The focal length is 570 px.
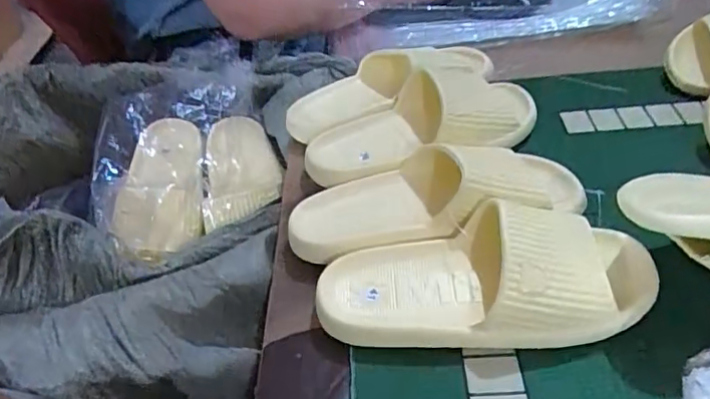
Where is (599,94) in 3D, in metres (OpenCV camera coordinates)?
(0.295, -0.127, 0.693)

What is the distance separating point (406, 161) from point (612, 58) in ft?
1.58

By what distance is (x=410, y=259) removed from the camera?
479 millimetres

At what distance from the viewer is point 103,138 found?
2.382 feet

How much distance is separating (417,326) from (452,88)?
1.160 ft

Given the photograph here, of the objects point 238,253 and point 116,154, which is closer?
point 238,253

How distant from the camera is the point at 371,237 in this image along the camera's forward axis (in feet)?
1.62

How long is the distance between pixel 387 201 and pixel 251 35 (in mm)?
492

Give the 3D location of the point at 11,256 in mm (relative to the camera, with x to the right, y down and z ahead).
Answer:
(-326, 54, 543)

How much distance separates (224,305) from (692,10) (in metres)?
0.77

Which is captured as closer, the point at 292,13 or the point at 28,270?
the point at 28,270

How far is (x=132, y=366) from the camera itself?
0.49m

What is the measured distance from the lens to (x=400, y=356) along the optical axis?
434 mm

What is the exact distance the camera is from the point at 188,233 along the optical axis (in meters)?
0.63

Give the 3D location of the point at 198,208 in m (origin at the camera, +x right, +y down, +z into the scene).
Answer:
(-0.175, 0.010, 0.641)

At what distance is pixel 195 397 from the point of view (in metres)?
0.51

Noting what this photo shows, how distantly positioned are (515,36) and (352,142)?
0.38 metres

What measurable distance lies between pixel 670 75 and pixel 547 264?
38.6 cm

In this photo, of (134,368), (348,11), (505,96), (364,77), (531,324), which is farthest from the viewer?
(348,11)

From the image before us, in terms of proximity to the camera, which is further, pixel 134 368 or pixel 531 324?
pixel 134 368

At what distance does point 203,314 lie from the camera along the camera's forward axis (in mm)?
522

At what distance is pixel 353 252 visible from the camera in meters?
0.48

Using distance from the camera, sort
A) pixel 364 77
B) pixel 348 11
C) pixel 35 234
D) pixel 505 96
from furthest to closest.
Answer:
pixel 348 11
pixel 364 77
pixel 505 96
pixel 35 234
